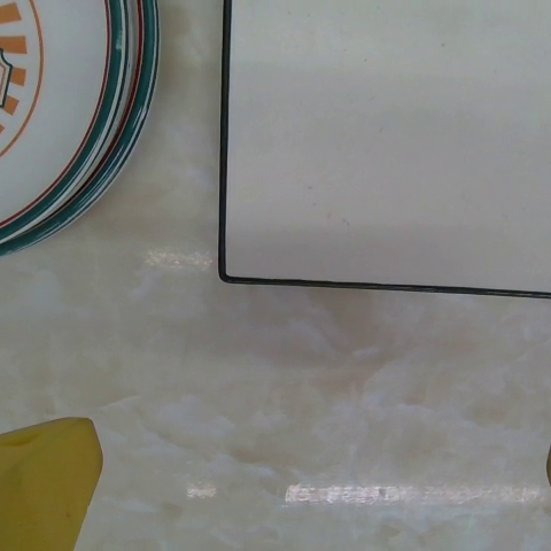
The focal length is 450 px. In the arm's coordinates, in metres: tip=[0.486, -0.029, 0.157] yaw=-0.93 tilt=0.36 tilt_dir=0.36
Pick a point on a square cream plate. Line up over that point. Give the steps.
Square cream plate: pixel (455, 146)
Where the gripper would land: (296, 315)
Offset right in the picture ≈ 0.078 m
Offset up in the picture ≈ 0.085 m
Picture right, in the arm's axes = (cos(yaw), sin(yaw)) = (cos(-0.93), sin(-0.93)) = (0.598, -0.802)
Picture up, in the arm's axes = (-sin(yaw), cos(yaw)) = (0.802, 0.598)
Move = offset right · picture right + offset up · picture up = 0.078 · (0.598, -0.802) + 0.085 · (0.802, 0.598) = (0.115, -0.012) m
Target = tip + move = (0.486, -0.029) + (0.115, -0.012) = (0.601, -0.041) m
Distance to move = √(0.115² + (-0.012)²) = 0.116 m
Lined up to begin with (within 0.02 m)? 0.116 ≥ 0.02, so no
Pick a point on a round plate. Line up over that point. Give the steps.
Round plate: pixel (51, 106)
Where the gripper would land: (296, 315)
Offset right in the picture ≈ -0.099 m
Offset up in the picture ≈ 0.093 m
Picture right, in the arm's axes = (cos(yaw), sin(yaw)) = (cos(-0.93), sin(-0.93)) = (0.598, -0.802)
Picture up, in the arm's axes = (-sin(yaw), cos(yaw)) = (0.802, 0.598)
Move = offset right · picture right + offset up · picture up = -0.099 · (0.598, -0.802) + 0.093 · (0.802, 0.598) = (0.015, 0.135) m
Target = tip + move = (0.486, -0.029) + (0.015, 0.135) = (0.501, 0.106) m
Distance to move = √(0.015² + 0.135²) = 0.136 m
Lined up to begin with (within 0.02 m)? 0.136 ≥ 0.02, so no
